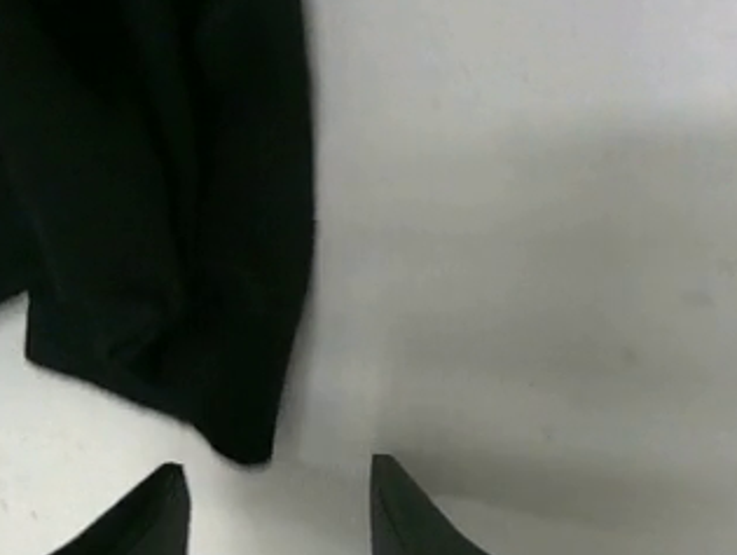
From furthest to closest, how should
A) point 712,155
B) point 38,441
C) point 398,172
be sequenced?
point 38,441, point 398,172, point 712,155

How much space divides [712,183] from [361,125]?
5.0 centimetres

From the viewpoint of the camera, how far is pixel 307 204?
5.78 inches

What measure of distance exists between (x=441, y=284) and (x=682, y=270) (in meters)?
0.034

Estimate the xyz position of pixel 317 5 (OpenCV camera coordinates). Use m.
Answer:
(-0.008, -0.040, 0.140)

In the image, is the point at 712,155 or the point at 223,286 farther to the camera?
the point at 223,286

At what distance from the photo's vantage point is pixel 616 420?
0.130m

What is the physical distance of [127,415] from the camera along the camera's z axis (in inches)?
6.95

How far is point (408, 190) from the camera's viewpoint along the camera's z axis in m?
0.139

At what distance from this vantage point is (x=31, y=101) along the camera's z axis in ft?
0.481

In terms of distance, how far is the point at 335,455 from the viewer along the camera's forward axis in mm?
154

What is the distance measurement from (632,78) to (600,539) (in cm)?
6.5

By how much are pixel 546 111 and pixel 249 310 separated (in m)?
0.058

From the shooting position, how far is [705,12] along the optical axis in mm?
116

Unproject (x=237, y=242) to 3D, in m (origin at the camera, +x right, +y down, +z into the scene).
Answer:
(-0.022, -0.006, 0.152)

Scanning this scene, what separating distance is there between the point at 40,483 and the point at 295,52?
112 mm

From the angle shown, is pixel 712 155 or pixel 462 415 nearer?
pixel 712 155

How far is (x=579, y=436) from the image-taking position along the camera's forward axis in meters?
0.133

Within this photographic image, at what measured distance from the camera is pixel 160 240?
15.1cm

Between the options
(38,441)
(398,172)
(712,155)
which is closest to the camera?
(712,155)

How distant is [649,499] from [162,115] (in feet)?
0.311

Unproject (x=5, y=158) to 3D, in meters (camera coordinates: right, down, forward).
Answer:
(-0.059, -0.019, 0.149)

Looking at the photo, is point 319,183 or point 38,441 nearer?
point 319,183
